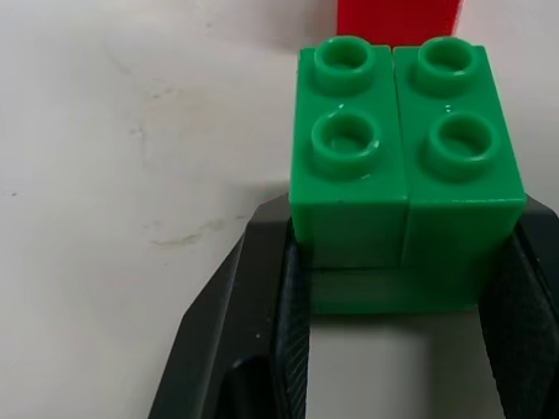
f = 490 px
Operator: Tell me the actual length of the green cube @ [348, 190].
Robot: My estimate is 4.2 cm.
Operator: Give me the range from the camera to the green cube @ [348, 190].
Robot: 7.0 cm or so.
Operator: Do you know how wide the green cube @ [348, 190] is?
Robot: About 1.6 cm.
